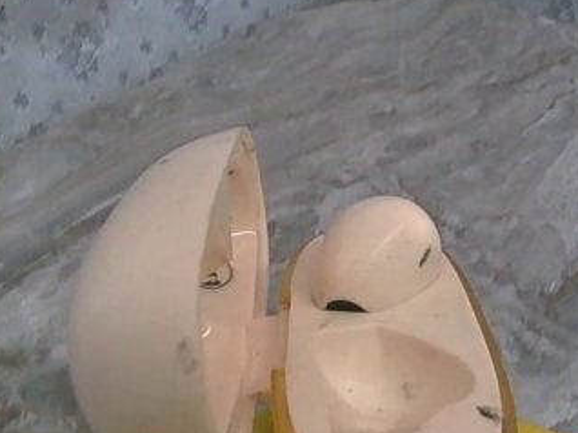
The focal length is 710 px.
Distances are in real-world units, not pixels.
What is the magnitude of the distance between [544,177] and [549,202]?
2.8 cm

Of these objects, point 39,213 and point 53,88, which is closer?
point 39,213

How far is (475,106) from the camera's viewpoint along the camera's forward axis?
551 millimetres

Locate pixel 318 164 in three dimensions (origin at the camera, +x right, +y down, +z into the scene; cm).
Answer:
(2.2, -3.7, 50.3)

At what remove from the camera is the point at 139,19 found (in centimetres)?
59.4

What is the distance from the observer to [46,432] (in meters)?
0.352

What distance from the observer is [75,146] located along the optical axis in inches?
20.88

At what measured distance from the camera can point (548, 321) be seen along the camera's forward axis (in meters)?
0.383

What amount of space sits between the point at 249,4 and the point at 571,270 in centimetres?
40.8

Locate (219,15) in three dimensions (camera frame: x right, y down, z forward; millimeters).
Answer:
(-63, -183, 653)

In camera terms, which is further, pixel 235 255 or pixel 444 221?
pixel 444 221

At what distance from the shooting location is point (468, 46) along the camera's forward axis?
0.630 meters

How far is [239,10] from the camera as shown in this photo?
2.193ft

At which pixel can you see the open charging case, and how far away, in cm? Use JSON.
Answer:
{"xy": [388, 421], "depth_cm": 6.6}

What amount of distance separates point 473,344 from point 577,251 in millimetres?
389

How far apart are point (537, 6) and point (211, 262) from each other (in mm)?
770

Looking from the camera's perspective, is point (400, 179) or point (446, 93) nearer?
point (400, 179)

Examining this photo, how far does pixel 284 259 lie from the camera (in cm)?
43.1
